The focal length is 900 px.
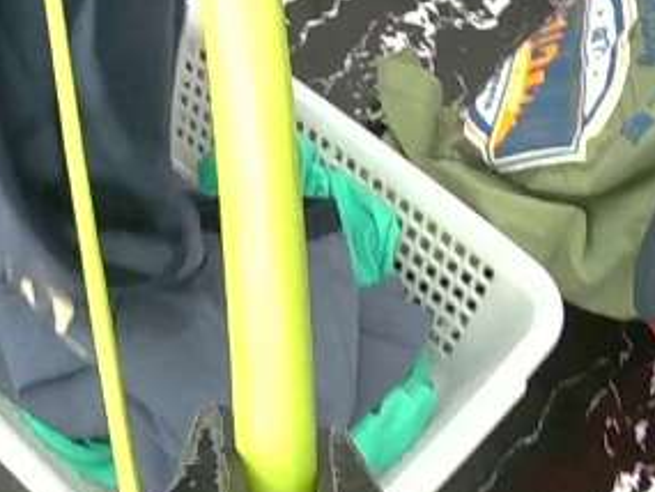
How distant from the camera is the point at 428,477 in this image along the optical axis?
41.5 centimetres

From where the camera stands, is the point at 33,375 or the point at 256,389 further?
the point at 33,375

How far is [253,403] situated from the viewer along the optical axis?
11.3cm

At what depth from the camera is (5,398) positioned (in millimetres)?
454

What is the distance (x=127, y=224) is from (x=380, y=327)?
0.163 metres

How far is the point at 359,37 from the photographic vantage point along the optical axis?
2.380ft

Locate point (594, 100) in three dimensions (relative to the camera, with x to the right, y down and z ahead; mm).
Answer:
(157, -85, 544)

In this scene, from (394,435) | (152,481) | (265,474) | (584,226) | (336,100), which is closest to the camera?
(265,474)

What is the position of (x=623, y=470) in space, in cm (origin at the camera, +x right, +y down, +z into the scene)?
(17.8, 13.5, 53.7)

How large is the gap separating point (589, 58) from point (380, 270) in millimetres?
188

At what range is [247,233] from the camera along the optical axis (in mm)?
113

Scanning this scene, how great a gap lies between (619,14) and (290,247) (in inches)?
19.68

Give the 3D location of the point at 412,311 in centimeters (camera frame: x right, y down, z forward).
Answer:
(4.8, 3.8, 51.0)

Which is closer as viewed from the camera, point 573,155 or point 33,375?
point 33,375

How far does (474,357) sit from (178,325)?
0.190 m

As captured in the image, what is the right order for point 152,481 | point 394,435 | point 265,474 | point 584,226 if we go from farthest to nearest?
point 584,226 → point 394,435 → point 152,481 → point 265,474

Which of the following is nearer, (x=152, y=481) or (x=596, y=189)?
(x=152, y=481)

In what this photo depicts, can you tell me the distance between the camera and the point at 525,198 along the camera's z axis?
540 millimetres

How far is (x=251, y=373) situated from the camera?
11.3 centimetres

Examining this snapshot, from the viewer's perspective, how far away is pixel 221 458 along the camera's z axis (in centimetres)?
11.6

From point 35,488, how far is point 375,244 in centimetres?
22.8

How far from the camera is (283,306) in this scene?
0.113 meters

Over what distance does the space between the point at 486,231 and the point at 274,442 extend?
1.300 ft
